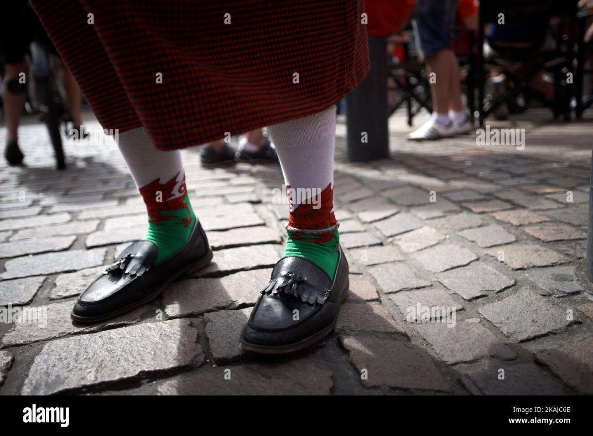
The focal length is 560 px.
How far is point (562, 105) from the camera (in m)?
2.697
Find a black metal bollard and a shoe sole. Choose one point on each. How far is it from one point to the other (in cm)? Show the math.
Black metal bollard: pixel (369, 110), depth ≈ 191.7 cm
Shoe sole: pixel (152, 296), depth ≈ 92.1 cm
Gap in the image plane ≈ 69.6 cm
Depth gap = 191.7 − 92.1 = 99.6 cm
Total distance = √(gap in the image plane² + depth gap²) = √(69.6² + 99.6²) = 121.5 cm
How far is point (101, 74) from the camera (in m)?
0.799
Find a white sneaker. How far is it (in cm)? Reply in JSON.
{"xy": [432, 131], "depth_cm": 237.3}
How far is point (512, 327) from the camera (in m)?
0.805
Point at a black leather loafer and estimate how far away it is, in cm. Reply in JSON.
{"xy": [139, 277], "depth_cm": 90.6}
